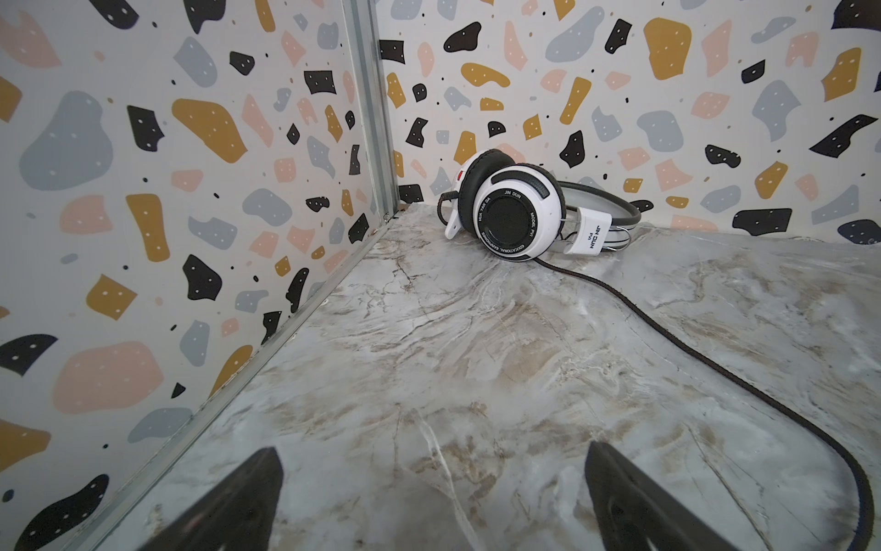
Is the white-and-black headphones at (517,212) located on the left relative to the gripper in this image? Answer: No.
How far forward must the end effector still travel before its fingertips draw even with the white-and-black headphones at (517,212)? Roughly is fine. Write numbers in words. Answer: Twenty-six centimetres.
